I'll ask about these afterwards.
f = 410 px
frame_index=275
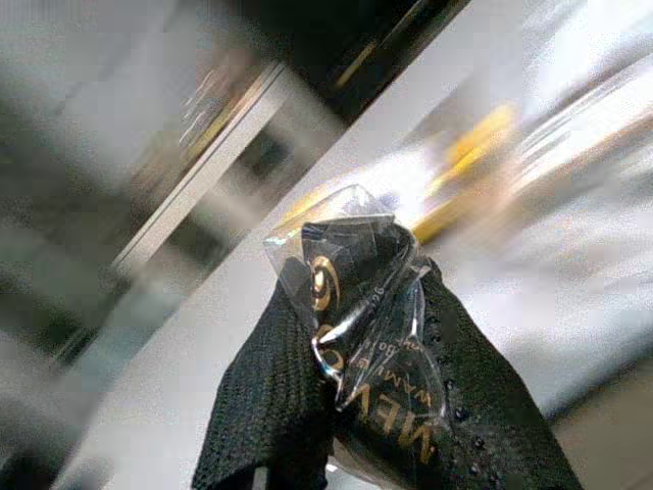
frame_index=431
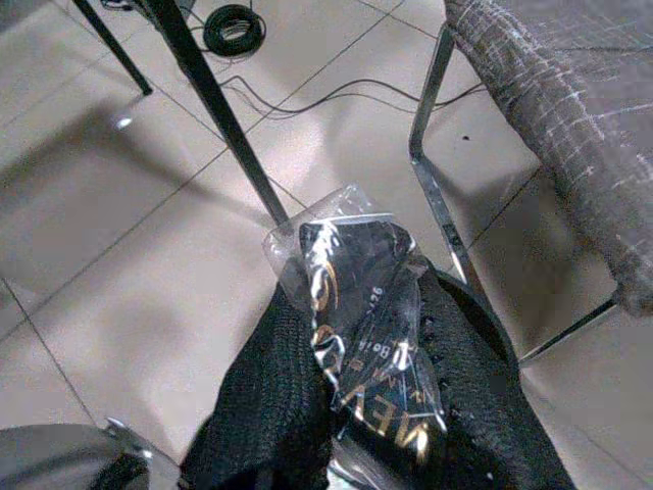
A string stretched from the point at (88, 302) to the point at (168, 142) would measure 15.0 inches.
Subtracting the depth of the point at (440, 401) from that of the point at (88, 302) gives 29.0 inches.
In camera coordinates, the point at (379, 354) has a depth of 2.5 inches.
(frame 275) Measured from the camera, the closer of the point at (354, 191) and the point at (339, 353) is the point at (339, 353).
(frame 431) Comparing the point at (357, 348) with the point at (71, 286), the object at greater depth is the point at (71, 286).
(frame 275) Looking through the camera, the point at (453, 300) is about 2.9 inches away.
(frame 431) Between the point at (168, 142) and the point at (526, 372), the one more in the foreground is the point at (526, 372).
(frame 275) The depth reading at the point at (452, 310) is 2.8 inches.
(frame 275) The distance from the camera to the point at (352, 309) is 2.7 inches.
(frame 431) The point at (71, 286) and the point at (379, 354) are 36.1 inches apart.
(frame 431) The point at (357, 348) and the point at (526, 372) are 26.3 inches apart.
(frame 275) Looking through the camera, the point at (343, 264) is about 2.9 inches away.
